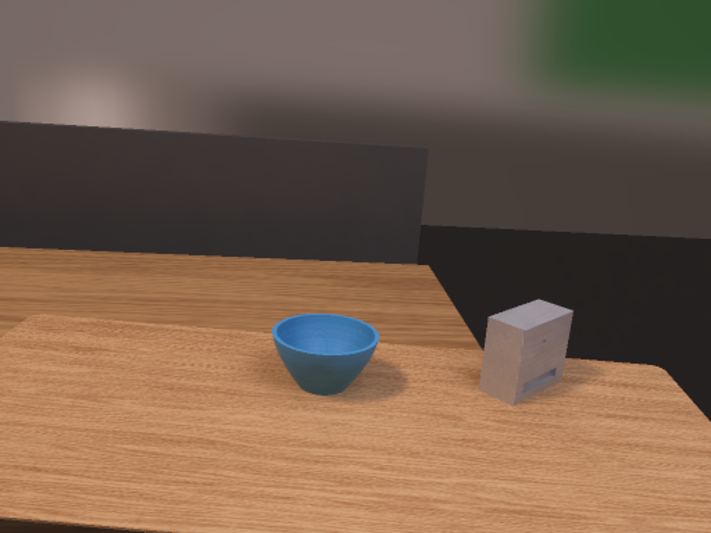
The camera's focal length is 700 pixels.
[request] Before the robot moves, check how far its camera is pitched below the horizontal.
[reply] 17°
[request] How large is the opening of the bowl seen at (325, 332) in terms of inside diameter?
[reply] 8.3 cm
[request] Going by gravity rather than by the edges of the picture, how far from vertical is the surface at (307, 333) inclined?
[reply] 24°
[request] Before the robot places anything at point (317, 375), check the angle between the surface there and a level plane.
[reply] 62°
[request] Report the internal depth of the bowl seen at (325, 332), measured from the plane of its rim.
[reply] 4.2 cm
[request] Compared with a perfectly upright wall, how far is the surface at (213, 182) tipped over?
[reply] 0°
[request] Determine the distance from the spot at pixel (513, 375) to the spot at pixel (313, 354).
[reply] 17.0 cm
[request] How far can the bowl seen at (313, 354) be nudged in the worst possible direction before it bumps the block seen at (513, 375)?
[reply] 9.1 cm
